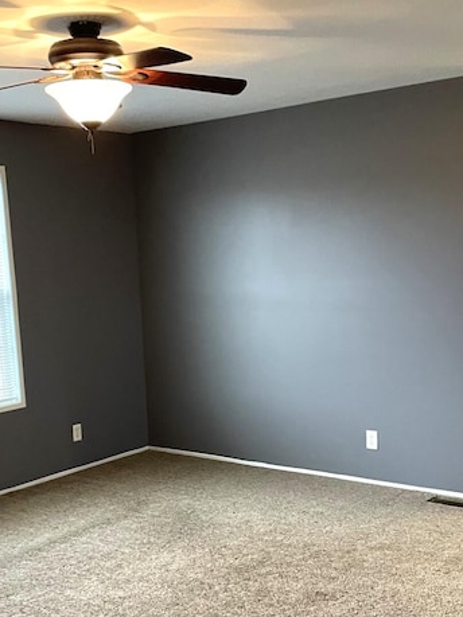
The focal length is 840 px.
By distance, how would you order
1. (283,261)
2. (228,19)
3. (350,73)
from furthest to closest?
(283,261) → (350,73) → (228,19)

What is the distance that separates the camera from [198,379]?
5.96m

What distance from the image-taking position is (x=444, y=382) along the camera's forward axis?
4851 millimetres

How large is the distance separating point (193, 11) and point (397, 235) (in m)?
2.31

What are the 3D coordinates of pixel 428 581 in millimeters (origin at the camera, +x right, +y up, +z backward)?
(881, -1219, -3692)

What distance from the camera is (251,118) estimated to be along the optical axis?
5521mm

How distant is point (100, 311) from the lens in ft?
19.3

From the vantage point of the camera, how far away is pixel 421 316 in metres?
4.90

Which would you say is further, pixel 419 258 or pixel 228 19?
pixel 419 258

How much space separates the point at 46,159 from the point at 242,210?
4.33 feet

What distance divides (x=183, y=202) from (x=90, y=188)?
2.11ft

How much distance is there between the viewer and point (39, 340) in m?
5.43

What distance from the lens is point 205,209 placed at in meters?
5.79

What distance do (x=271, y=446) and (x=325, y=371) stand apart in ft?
2.30

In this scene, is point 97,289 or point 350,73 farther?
point 97,289

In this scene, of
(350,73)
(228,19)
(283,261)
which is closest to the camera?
(228,19)

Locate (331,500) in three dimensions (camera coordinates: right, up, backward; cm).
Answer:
(59, -113, -489)

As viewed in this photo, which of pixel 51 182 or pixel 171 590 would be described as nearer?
pixel 171 590

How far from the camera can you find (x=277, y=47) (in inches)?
145

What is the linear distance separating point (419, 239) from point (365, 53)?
4.35 ft

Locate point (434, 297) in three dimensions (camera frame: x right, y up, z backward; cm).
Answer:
(114, 5, -486)

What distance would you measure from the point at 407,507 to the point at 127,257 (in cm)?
268

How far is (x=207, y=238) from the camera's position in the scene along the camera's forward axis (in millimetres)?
5803
